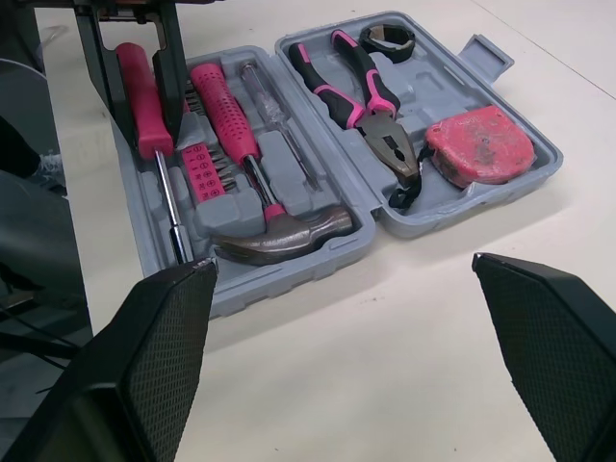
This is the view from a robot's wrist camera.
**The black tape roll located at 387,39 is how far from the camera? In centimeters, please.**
roughly 32.7 cm

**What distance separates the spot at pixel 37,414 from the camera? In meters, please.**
roughly 0.052 m

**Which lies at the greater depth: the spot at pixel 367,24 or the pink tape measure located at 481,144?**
the spot at pixel 367,24

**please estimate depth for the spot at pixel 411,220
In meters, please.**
roughly 0.209 m

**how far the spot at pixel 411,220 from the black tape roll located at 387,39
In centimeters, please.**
roughly 19.8 cm

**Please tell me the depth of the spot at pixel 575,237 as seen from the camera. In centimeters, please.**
roughly 21.8 cm

